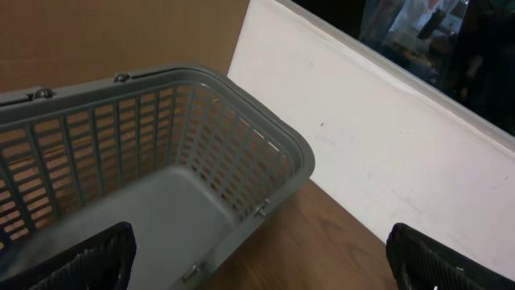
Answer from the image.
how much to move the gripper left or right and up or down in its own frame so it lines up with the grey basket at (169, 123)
left 171 mm; down 109 mm
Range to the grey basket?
approximately 497 mm
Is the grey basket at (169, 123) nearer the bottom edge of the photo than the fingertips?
no
